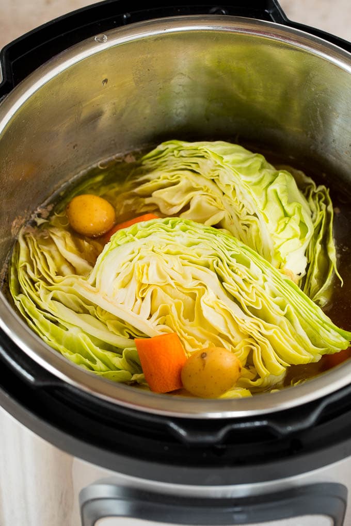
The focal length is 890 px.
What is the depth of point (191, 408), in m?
0.432
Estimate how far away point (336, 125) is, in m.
0.643
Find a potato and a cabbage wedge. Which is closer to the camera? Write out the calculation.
Potato: pixel (210, 372), depth ≈ 49.9 cm
Cabbage wedge: pixel (244, 205), depth ≈ 61.5 cm
Compare the depths: 49.9 < 61.5
Closer to the camera: potato
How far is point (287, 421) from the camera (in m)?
0.436
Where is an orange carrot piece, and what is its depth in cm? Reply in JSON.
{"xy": [162, 361], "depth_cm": 51.9}
